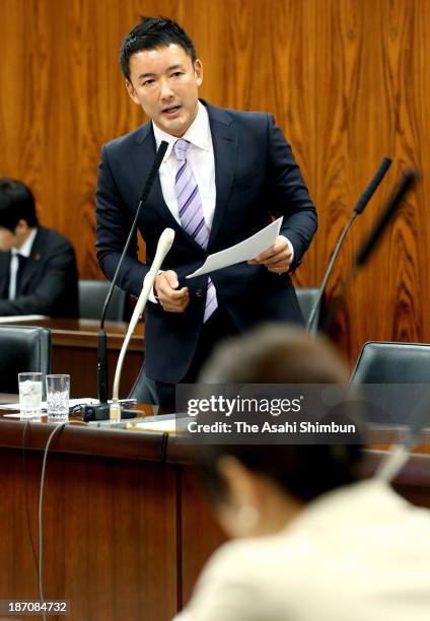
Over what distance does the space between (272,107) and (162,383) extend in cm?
479

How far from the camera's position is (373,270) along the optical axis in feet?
32.7

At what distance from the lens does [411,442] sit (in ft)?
7.86

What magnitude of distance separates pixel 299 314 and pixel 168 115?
2.17 ft

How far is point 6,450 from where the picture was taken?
5320 millimetres

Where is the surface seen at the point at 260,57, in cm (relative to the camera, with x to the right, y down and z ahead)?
(22, -121, 1044)

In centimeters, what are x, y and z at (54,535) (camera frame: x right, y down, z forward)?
(-38, 53, 520)

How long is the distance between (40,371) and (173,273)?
112 cm

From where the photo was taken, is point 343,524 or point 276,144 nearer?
point 343,524

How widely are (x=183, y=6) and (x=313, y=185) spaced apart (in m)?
1.24

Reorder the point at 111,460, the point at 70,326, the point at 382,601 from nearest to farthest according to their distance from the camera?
1. the point at 382,601
2. the point at 111,460
3. the point at 70,326

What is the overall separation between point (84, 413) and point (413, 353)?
0.87 metres

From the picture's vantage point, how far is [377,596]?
6.30 ft

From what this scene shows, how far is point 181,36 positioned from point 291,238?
590mm

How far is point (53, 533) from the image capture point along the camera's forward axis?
5.20 meters

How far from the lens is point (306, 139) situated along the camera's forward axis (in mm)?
10266

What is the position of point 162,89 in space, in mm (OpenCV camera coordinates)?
(-129, -545, 5402)

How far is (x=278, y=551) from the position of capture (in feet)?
6.29

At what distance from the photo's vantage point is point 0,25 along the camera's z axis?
476 inches

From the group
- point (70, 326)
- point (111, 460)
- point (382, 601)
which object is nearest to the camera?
point (382, 601)

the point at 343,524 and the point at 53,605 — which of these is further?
the point at 53,605

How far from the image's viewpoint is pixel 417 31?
9.62 metres
